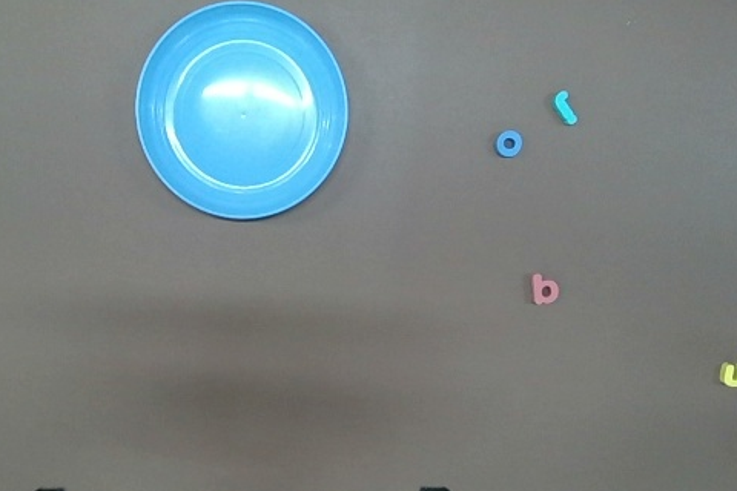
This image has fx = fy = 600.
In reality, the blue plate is 20 cm wide.
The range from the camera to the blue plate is 57 cm.
